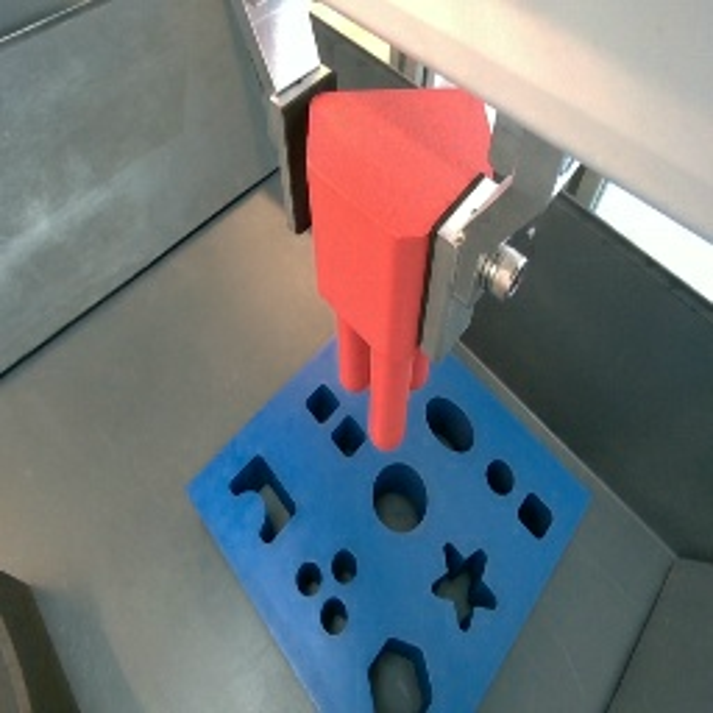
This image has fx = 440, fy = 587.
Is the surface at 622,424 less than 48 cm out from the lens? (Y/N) Y
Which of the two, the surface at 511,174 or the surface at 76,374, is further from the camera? the surface at 76,374
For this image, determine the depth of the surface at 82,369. 44 cm
